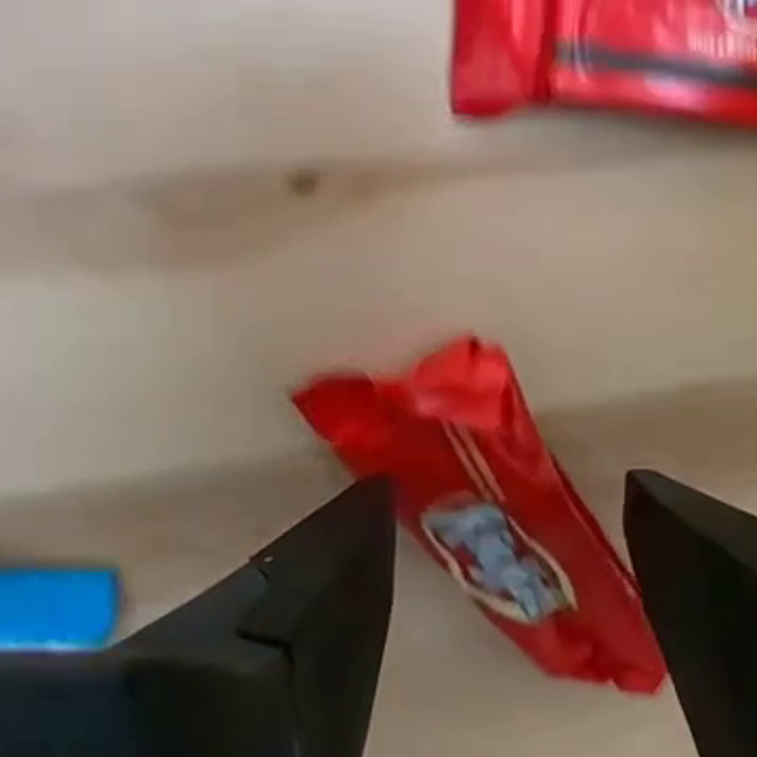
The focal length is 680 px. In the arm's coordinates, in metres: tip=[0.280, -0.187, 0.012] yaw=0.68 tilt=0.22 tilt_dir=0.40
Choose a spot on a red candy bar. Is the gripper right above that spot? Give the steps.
Red candy bar: at (493, 549)
Where the gripper would land: (491, 472)
Offset right in the picture ≈ 0.000 m
Offset up in the picture ≈ -0.017 m
Picture right, in the arm's axes = (cos(yaw), sin(yaw)) = (cos(0.68), sin(0.68)) = (0.778, 0.629)
Picture up, in the arm's axes = (-sin(yaw), cos(yaw)) = (-0.629, 0.778)
Move = offset right × picture right + offset up × picture up = 0.000 × (0.778, 0.629) + (-0.017) × (-0.629, 0.778) = (0.011, -0.013) m
Target = tip + move = (0.280, -0.187) + (0.011, -0.013) = (0.291, -0.200) m
Distance to move = √(0.011² + (-0.013)²) = 0.017 m
Lined up (within 0.02 m)? 0.017 < 0.02, so yes
